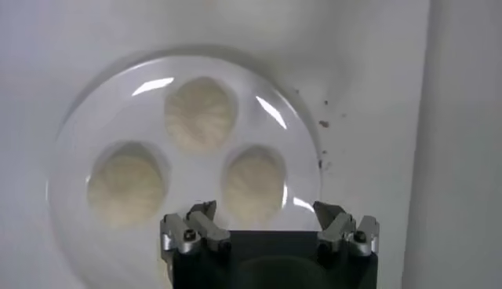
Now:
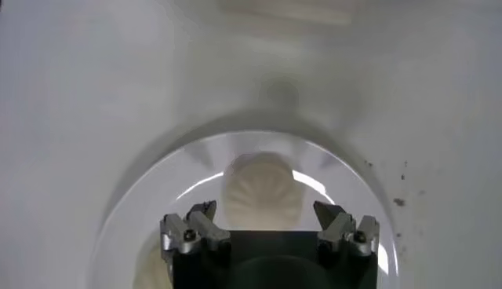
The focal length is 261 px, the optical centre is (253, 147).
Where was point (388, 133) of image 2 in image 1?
[313, 64]
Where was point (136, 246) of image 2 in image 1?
[87, 161]
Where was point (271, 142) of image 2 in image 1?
[205, 69]
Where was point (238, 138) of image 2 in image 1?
[175, 65]
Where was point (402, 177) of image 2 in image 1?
[326, 103]
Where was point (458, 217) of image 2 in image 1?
[375, 137]
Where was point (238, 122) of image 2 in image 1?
[177, 52]
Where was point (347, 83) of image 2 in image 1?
[275, 19]
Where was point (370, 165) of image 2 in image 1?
[297, 91]
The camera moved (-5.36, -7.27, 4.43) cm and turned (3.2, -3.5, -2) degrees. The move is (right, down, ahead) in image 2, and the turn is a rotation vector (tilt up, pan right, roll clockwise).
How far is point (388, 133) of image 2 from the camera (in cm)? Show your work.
Same point in image 1: (313, 64)
Lens distortion: small
Corrected for the turn = (313, 64) rotated by (-3.2, 3.5, 2) degrees = (332, 81)
Disparity in x = 332 - 388 = -56 px
Pixels from centre = 332 - 253 = 79 px
Depth = (focal length * move right - pixels from centre * move ahead) / disparity = (261 * (-5.36) - 79 * 4.43) / (-56) = (-1398.96 - 349.97) / (-56) = -1748.93 / (-56) = 31.2 cm
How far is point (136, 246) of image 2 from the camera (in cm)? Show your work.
Same point in image 1: (87, 161)
Lens distortion: small
Corrected for the turn = (87, 161) rotated by (-3.2, 3.5, 2) degrees = (107, 170)
Disparity in y = 170 - 246 = -76 px
Pixels from centre = 170 - 147 = 23 px
Depth = (focal length * move down - pixels from centre * move ahead) / disparity = (261 * (-7.27) - 23 * 4.43) / (-76) = (-1897.47 - 101.89) / (-76) = -1999.36 / (-76) = 26.3 cm
